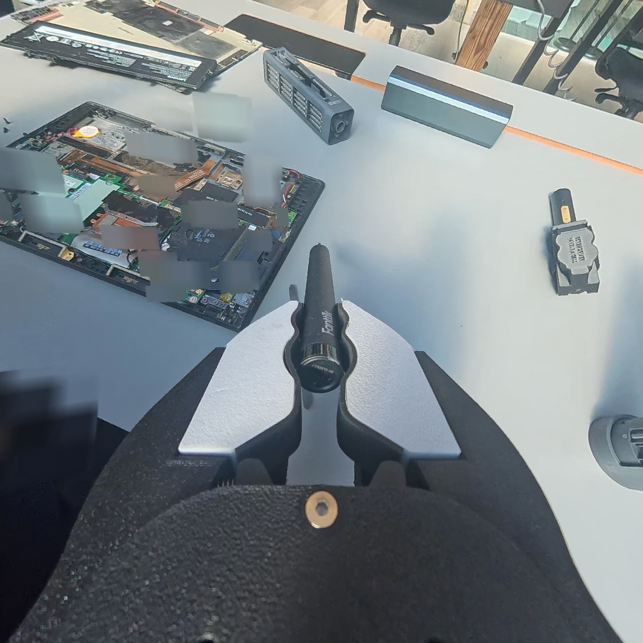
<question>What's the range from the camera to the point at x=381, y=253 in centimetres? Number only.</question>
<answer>29.8</answer>
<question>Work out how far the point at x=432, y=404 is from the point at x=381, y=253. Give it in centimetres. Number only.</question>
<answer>24.6</answer>
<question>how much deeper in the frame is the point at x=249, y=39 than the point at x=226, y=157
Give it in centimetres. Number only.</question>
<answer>15.0</answer>
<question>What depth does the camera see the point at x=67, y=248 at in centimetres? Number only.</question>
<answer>24.8</answer>
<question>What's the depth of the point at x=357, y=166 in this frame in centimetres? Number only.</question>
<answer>35.9</answer>
